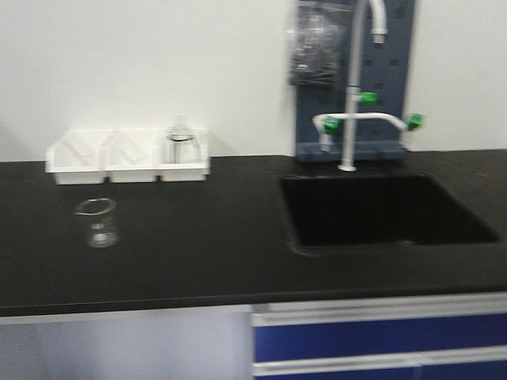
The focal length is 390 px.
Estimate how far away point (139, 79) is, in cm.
132.6
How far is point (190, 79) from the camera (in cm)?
133.2
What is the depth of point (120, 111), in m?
1.362
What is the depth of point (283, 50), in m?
1.261
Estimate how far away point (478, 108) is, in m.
1.476
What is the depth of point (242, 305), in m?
0.836
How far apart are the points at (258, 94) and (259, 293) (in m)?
0.798
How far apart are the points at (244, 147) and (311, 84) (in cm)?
33.4
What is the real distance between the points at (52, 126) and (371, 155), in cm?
112.6
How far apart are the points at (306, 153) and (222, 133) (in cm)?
31.8
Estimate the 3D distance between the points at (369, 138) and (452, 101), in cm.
34.3
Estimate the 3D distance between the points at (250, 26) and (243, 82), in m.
0.182
